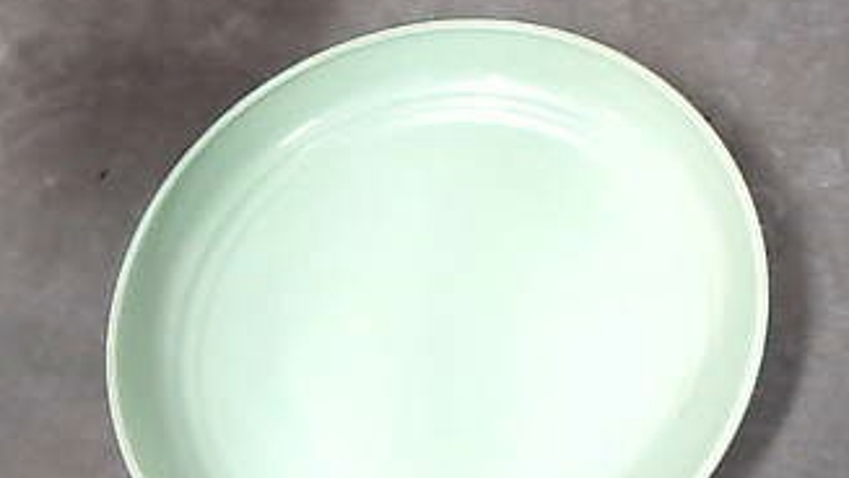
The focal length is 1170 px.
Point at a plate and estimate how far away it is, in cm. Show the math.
Location: (440, 315)
Edges: (110, 328), (764, 328)
Span in pixels = 764 - 110 = 654 px
Actual span ≈ 19.9 cm
Depth = focal length × actual span / span in pixels = 1170 × 19.9 / 654 = 35.6 cm
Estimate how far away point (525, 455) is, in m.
0.35
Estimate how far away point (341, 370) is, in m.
0.37
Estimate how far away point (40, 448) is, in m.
0.40
